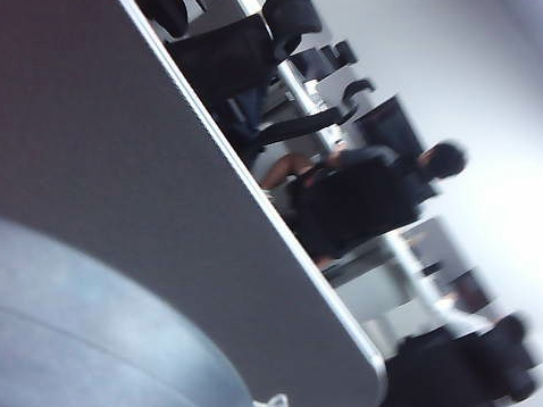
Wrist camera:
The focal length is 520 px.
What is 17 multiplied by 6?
102
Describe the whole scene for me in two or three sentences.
The view is strongly tilted and shows what looks like an office or computer lab, with people sitting at desks near a pale wall. A large dark grey panel with a light edge fills much of the left side. A smooth, pale blue-grey curved surface is close to the camera in the lower left corner.
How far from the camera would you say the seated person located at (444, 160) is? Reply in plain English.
In this image, the depth of the seated person located at (444, 160) is roughly 2.73 m.
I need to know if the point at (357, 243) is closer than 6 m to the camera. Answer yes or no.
yes
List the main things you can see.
People, office chairs, desks, monitors, a dark grey panel, a pale wall
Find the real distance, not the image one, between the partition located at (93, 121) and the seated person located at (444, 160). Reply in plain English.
The Euclidean distance from the partition located at (93, 121) to the seated person located at (444, 160) measures 2.64 m.
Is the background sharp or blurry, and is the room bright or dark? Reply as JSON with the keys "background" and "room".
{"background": "blurry", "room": "bright"}
